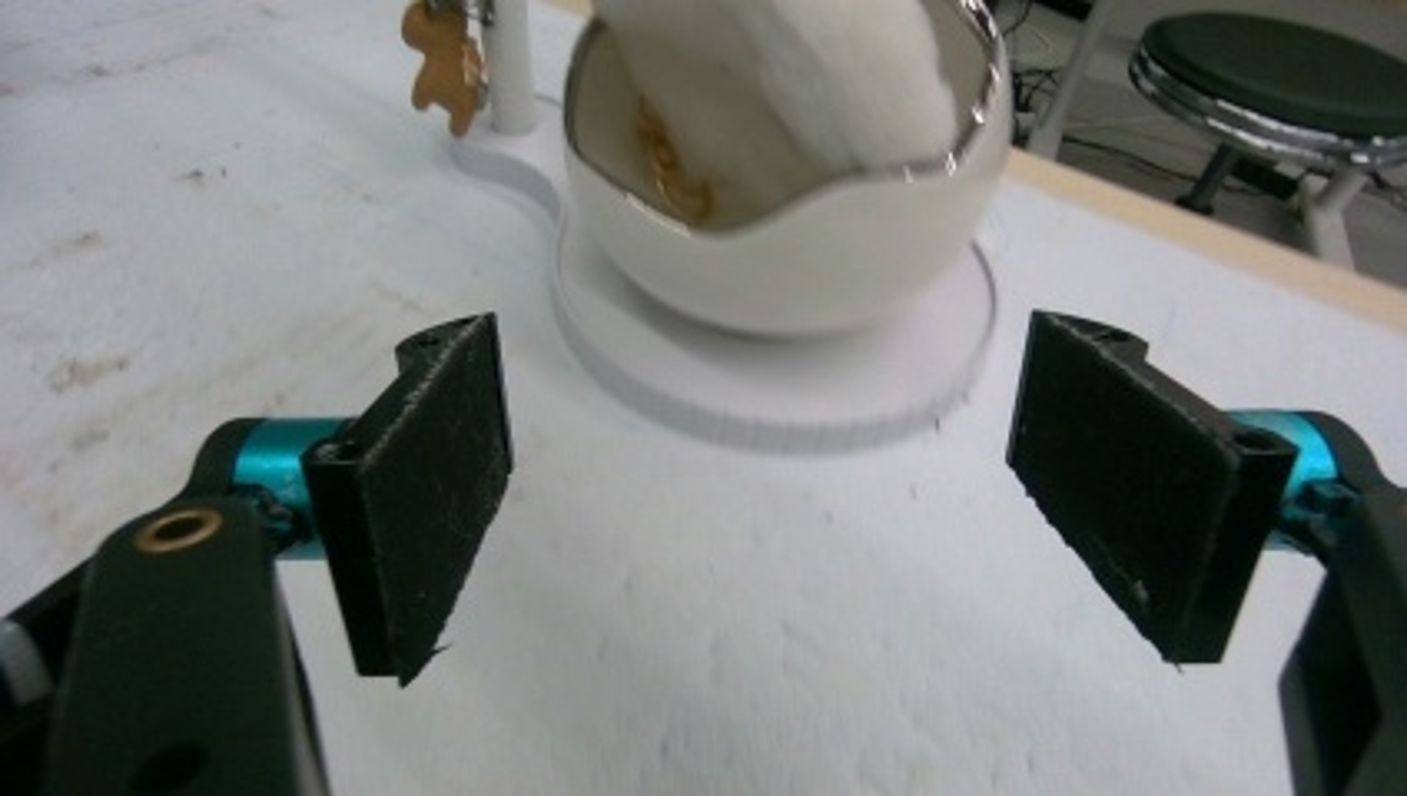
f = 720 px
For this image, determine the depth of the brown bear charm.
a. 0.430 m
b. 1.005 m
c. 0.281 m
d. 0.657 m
c
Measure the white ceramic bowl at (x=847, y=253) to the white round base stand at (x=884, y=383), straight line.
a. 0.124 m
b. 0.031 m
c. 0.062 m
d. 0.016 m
c
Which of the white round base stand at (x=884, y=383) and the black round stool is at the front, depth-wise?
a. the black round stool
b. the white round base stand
b
